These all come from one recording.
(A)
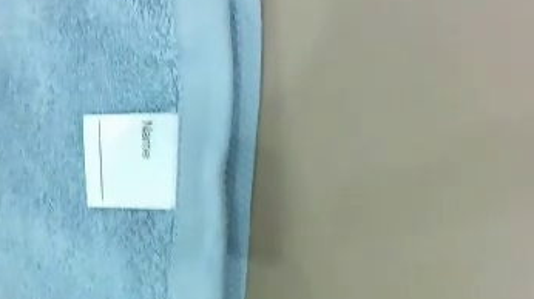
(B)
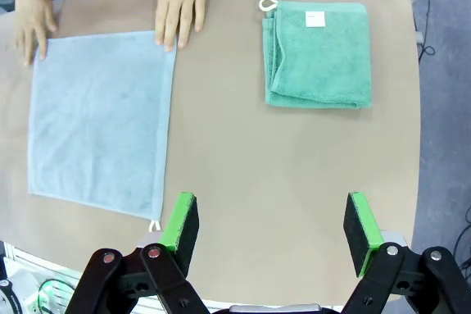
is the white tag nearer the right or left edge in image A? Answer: Left
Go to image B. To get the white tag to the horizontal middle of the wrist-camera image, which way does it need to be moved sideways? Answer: Left
